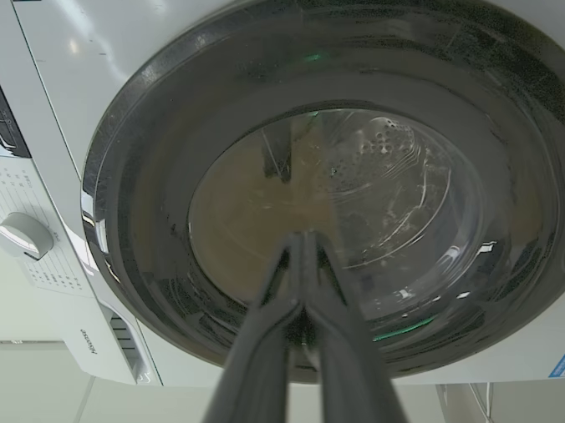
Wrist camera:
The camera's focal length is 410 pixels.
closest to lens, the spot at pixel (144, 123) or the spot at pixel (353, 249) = The spot at pixel (144, 123).
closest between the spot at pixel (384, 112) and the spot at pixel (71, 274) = The spot at pixel (384, 112).
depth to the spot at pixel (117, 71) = 34 cm.
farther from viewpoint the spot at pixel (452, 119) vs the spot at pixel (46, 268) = The spot at pixel (46, 268).
